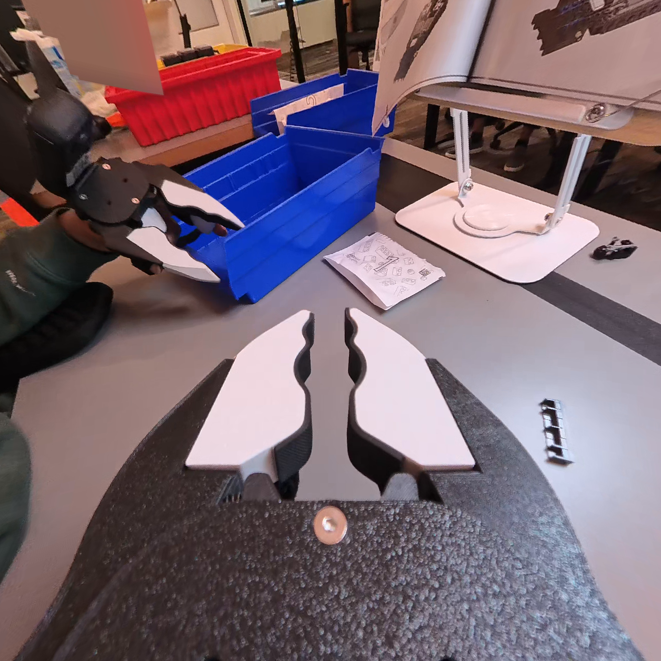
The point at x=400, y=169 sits 54.6 cm from the camera.
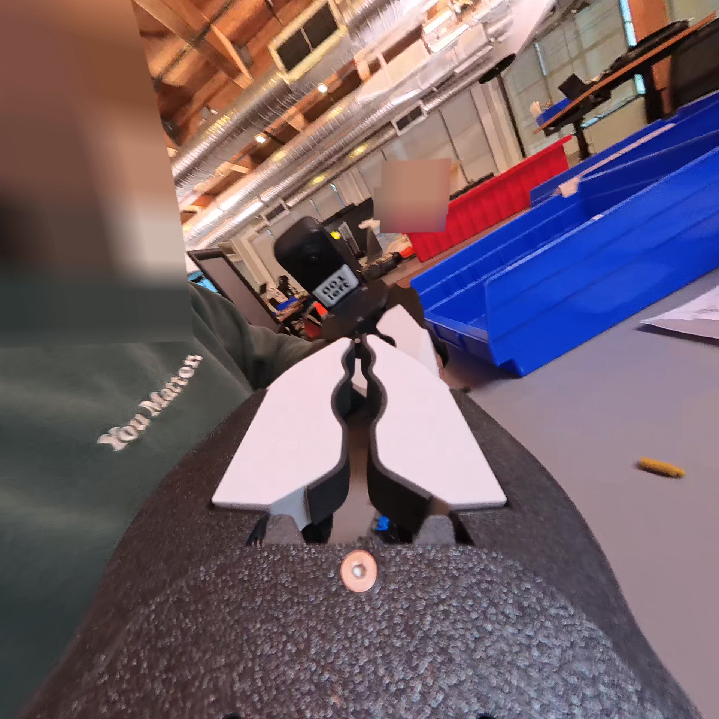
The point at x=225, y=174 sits 481.2 cm from the camera.
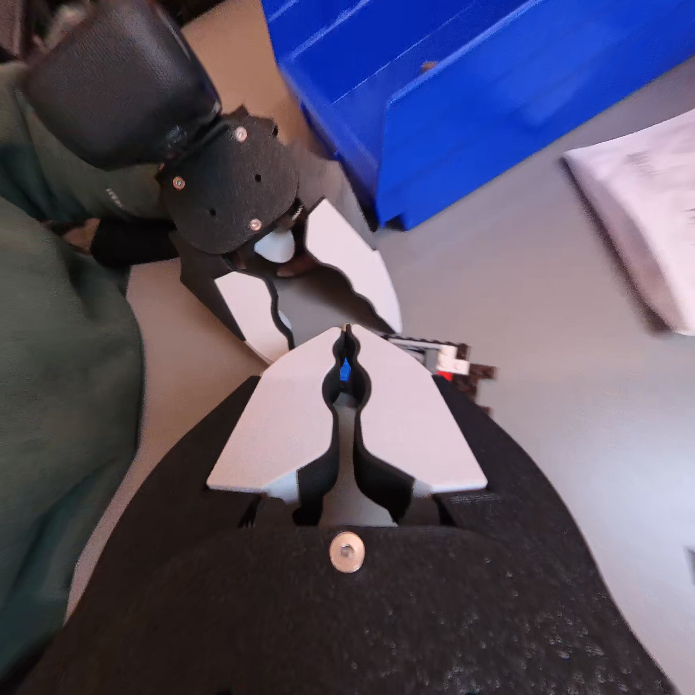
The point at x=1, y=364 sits 19.0 cm from the camera.
